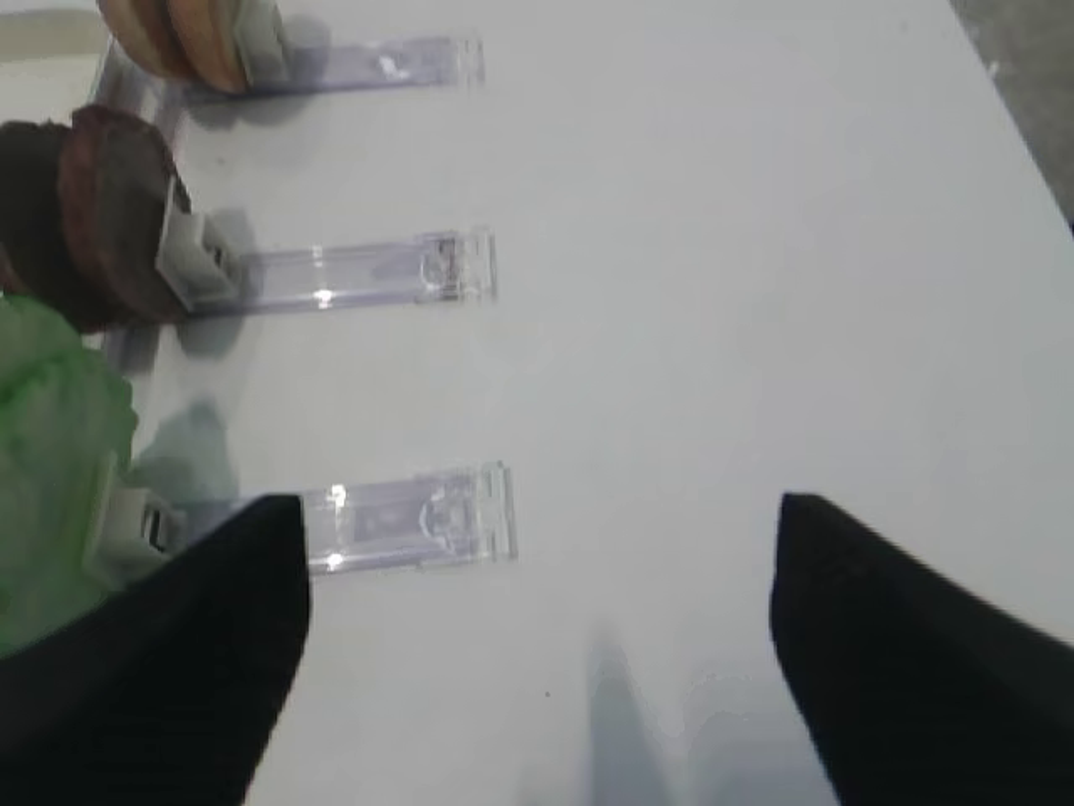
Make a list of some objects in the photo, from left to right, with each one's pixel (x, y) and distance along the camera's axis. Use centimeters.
dark brown round object: [37, 262]; 31.7 cm
green plastic object: [64, 412]; 26.7 cm
dark brown round object: [116, 168]; 31.6 cm
clear plastic strip: [118, 83]; 43.4 cm
light brown round object: [143, 29]; 37.7 cm
light brown round object: [203, 29]; 38.2 cm
clear plastic strip: [423, 269]; 38.8 cm
clear plastic strip: [428, 61]; 46.1 cm
clear plastic strip: [462, 516]; 32.6 cm

